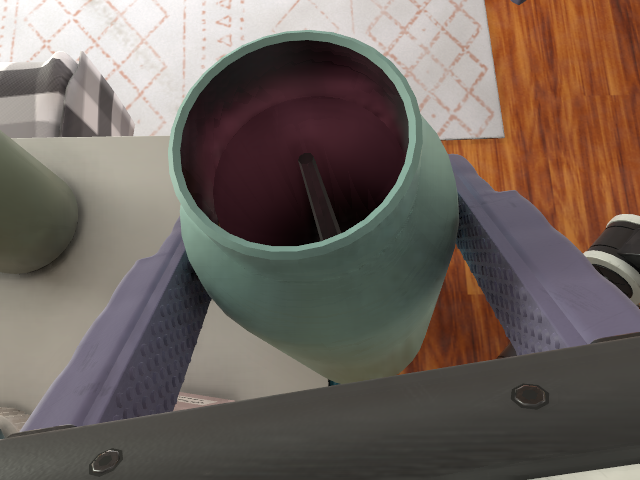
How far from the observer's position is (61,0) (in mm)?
1532

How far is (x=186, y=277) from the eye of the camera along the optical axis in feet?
0.533

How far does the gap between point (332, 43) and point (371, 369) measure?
5.77 inches

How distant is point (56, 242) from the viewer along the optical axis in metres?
0.393

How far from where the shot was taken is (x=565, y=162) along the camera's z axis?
142.9 centimetres

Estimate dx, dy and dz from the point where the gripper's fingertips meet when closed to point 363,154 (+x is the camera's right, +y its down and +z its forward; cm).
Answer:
(1.5, -2.1, 0.4)

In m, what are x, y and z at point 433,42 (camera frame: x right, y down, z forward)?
(0.324, -0.563, 1.513)

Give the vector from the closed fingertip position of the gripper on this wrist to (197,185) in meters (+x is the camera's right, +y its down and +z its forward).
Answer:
(-0.034, -0.001, -0.073)

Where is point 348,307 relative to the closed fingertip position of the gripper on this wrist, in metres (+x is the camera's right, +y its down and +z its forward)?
(0.005, 0.030, -0.069)

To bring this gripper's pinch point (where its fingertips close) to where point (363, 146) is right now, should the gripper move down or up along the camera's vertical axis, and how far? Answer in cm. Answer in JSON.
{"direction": "up", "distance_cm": 2.3}

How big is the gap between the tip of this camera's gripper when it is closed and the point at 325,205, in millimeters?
11

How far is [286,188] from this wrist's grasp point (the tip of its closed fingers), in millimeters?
31

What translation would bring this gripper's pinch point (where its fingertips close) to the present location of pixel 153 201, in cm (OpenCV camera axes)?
(-13.5, -1.8, 21.7)

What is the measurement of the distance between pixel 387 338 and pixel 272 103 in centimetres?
8.0

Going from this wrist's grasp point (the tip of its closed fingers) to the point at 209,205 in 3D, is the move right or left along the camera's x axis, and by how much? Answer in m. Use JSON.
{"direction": "left", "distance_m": 0.032}

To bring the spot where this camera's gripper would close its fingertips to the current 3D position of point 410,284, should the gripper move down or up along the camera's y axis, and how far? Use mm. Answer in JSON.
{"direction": "down", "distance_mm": 25}

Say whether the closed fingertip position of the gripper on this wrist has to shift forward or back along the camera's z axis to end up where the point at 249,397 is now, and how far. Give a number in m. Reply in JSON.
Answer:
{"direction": "forward", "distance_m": 0.179}

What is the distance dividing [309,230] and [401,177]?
17.1 cm

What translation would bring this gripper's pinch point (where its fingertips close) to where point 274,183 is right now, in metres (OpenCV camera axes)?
(-0.021, -0.011, 0.014)

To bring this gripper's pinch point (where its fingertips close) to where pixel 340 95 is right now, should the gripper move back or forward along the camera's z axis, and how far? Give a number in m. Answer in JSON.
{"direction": "back", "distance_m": 0.056}
